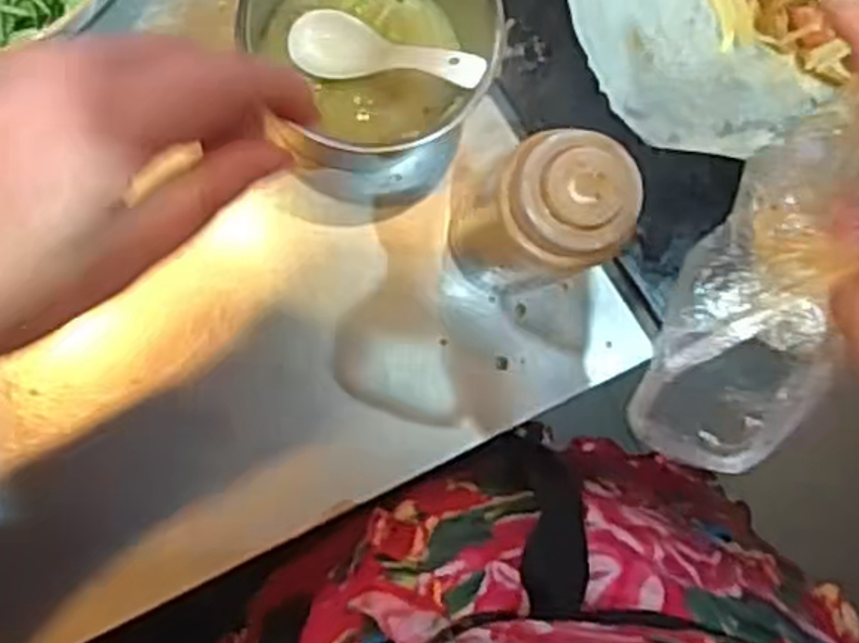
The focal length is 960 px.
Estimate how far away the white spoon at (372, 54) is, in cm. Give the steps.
Opposite edges: (285, 46), (484, 59)
True span across the view ≈ 11.5 cm
Span in the image = √((484 - 285)² + (59 - 46)²) = 199 px
Depth = focal length · true span / span in the image = 960 · 11.5 / 199 = 55.5 cm
